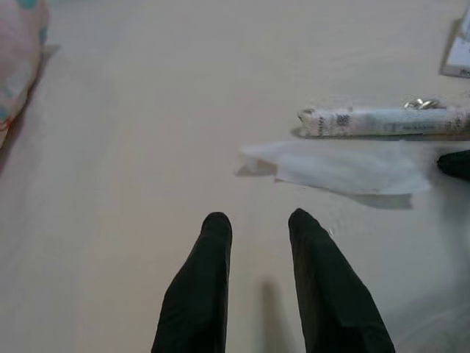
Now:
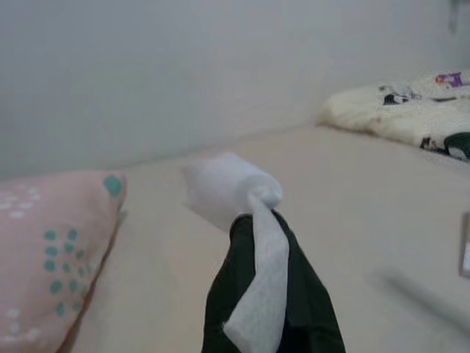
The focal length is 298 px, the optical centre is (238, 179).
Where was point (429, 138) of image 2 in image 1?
out of view
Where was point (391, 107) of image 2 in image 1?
out of view
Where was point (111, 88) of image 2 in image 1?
out of view
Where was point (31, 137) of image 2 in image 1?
out of view
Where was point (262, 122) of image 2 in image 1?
out of view
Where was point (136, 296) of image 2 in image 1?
[74, 119]
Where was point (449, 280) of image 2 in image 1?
[430, 75]
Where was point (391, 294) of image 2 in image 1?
[366, 91]
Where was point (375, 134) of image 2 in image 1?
out of view
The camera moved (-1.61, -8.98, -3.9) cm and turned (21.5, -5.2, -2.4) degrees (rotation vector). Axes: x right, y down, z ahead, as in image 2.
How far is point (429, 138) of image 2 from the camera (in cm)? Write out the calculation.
In image 1: out of view, so can't triangulate
Depth ≈ 58.6 cm
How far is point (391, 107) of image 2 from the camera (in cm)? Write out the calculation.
In image 1: out of view, so can't triangulate
Depth ≈ 76.2 cm
